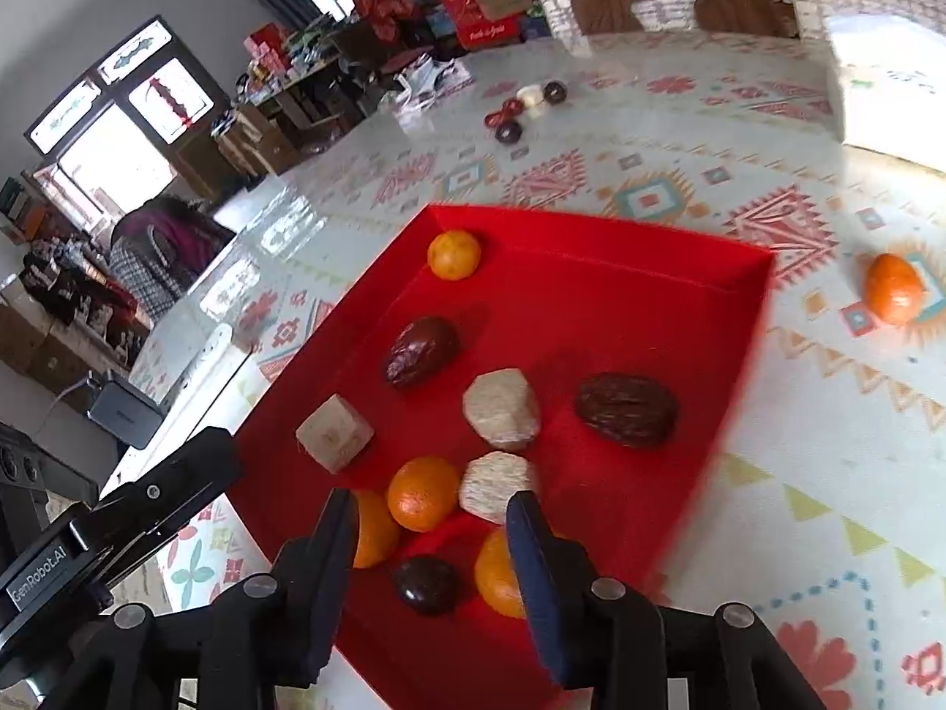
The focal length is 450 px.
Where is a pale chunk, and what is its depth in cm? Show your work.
Pixel: (336, 432)
Opposite edges: (312, 457), (356, 412)
Span in pixels = sqrt((356 - 312)^2 + (457 - 412)^2) = 63 px
Actual span: about 3.2 cm
Depth = focal length * actual span / span in pixels = 450 * 3.2 / 63 = 22.9 cm
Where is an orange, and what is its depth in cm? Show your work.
Pixel: (421, 492)
Opposite edges: (397, 521), (450, 463)
Span in pixels = sqrt((450 - 397)^2 + (521 - 463)^2) = 79 px
Actual span: about 3.3 cm
Depth = focal length * actual span / span in pixels = 450 * 3.3 / 79 = 18.8 cm
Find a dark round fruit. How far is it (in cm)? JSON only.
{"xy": [426, 581], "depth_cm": 15.9}
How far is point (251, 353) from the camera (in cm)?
38.6
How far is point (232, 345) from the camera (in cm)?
37.1
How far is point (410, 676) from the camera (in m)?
0.157
